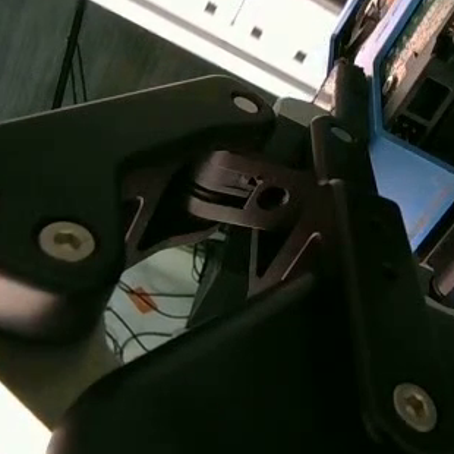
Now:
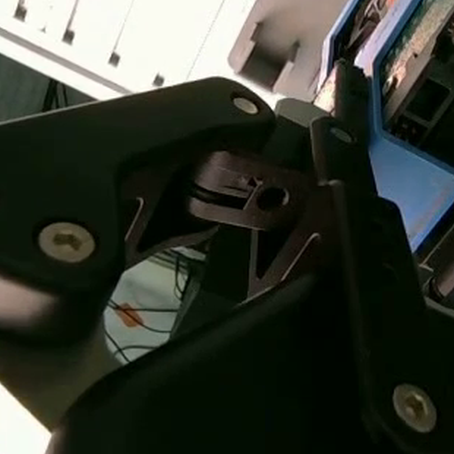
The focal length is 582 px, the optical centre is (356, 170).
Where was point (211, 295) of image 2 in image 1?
[231, 275]
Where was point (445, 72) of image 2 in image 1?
moved
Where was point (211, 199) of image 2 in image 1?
on the gripper
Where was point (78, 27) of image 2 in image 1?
out of view
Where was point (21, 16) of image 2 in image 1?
out of view
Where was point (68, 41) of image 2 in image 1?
out of view
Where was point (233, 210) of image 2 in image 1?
on the gripper
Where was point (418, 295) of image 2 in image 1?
on the gripper
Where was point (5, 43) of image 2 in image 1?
out of view
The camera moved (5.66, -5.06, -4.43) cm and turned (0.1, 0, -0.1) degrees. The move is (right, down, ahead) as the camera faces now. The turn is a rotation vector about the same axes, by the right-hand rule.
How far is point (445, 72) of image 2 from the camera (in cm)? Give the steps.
Match in image 1: it moved, so can't triangulate
Depth by eye ~ 12.6 cm
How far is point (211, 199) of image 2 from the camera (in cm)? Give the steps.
Match in image 1: it moves with the camera, so can't triangulate
Depth by eye ~ 10.5 cm
